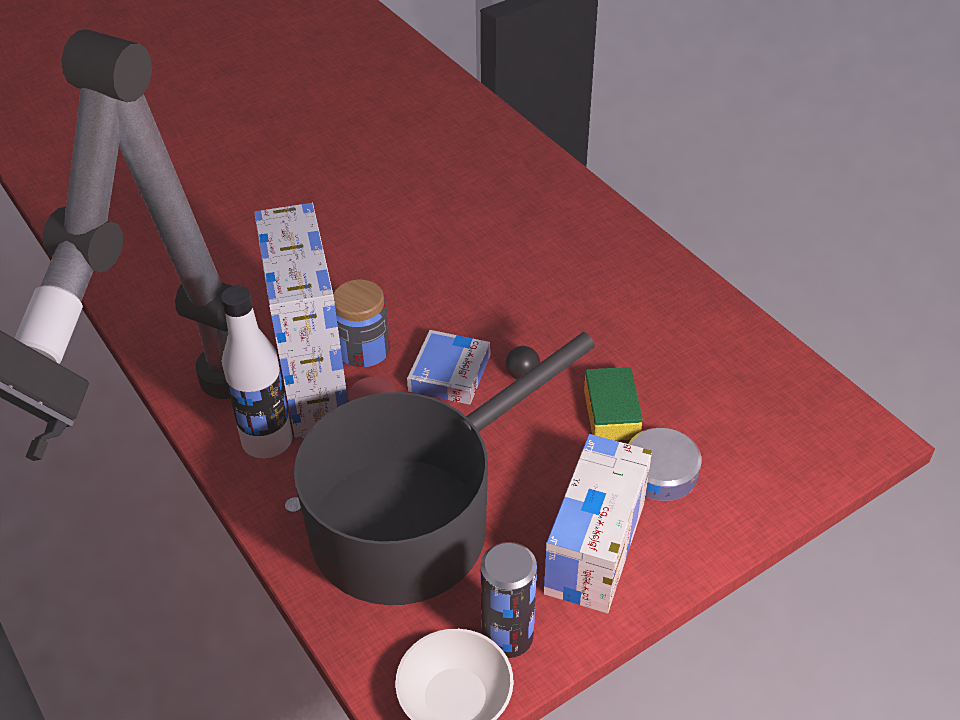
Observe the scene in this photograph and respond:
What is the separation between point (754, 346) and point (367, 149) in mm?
670

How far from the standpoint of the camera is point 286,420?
134.8 centimetres

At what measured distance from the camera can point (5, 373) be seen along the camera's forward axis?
109.2 centimetres

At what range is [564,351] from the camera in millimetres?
1283

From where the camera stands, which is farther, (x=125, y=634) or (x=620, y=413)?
(x=125, y=634)

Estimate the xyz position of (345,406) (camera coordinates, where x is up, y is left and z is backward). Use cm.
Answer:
(-5.0, 14.5, -126.4)

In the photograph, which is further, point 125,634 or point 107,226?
point 125,634

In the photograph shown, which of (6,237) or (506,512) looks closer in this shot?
(506,512)

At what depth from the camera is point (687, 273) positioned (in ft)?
5.175

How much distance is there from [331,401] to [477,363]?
192 mm

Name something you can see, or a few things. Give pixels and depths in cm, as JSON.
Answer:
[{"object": "bottle", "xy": [253, 379], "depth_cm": 126.6}, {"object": "box", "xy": [449, 367], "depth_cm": 142.5}]

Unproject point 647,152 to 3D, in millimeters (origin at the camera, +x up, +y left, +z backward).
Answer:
(553, -446, -3117)

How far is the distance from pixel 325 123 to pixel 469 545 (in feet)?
2.827

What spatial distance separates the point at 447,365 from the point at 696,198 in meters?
1.713

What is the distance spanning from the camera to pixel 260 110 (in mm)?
1852

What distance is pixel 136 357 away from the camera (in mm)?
1477

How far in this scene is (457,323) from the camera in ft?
4.968

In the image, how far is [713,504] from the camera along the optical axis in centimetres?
131.0
